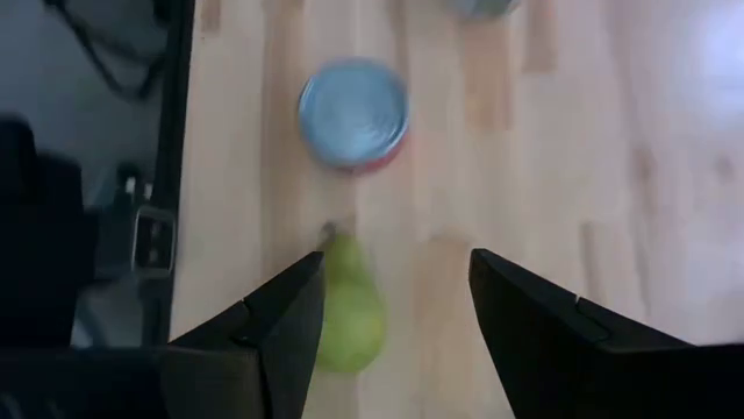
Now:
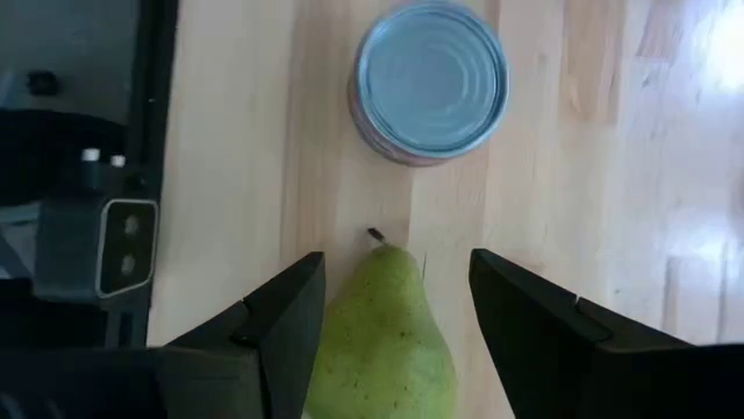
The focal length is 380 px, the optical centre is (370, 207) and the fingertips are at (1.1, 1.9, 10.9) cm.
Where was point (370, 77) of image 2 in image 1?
[309, 117]
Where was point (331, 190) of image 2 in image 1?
[296, 199]
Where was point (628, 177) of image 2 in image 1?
[530, 164]
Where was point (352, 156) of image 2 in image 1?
[309, 174]
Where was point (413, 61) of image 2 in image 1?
[337, 101]
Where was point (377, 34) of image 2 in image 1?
[308, 88]
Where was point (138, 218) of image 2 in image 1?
[161, 223]
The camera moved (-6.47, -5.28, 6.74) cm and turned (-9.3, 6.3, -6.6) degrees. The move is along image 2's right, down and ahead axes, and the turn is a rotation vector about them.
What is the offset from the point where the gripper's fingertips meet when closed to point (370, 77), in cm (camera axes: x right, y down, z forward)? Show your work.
In image 1: (309, 117)
Lens distortion: small
Without the rotation = (309, 117) rotated by (9.3, -6.3, 6.6) degrees = (276, 36)
Shift in x = 276 - 370 = -94 px
Pixels from centre = 276 - 370 = -94 px
Depth = (focal length * move right - pixels from centre * move ahead) / shift = (380 * (-6.47) - (-94) * 6.74) / (-94) = (-2458.6 - (-633.56)) / (-94) = -1825.04 / (-94) = 19.4 cm
Right of the camera = (x - centre x) * depth / focal length = (370 - 370) * 19.4 / 380 = 0.0 cm
Down from the camera = (y - centre y) * depth / focal length = (77 - 207) * 19.4 / 380 = -6.6 cm
From the fingertips = (right, down, depth) - fingertips = (0.0, -6.6, 19.4) - (1.1, 1.9, 10.9) = (-1.1, -8.5, 8.5) cm
Between the fingers? no
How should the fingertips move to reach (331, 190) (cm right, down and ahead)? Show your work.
In image 1: (296, 199)
Lens distortion: small
Without the rotation = (296, 199) rotated by (9.3, -6.3, 6.6) degrees = (255, 124)
Shift in x = 255 - 331 = -76 px
Pixels from centre = 255 - 370 = -115 px
Depth = (focal length * move right - pixels from centre * move ahead) / shift = (380 * (-6.47) - (-115) * 6.74) / (-76) = (-2458.6 - (-775.1)) / (-76) = -1683.5 / (-76) = 22.2 cm
Right of the camera = (x - centre x) * depth / focal length = (331 - 370) * 22.2 / 380 = -2.3 cm
Down from the camera = (y - centre y) * depth / focal length = (190 - 207) * 22.2 / 380 = -1.0 cm
From the fingertips = (right, down, depth) - fingertips = (-2.3, -1.0, 22.2) - (1.1, 1.9, 10.9) = (-3.4, -2.9, 11.3) cm
Between the fingers? no
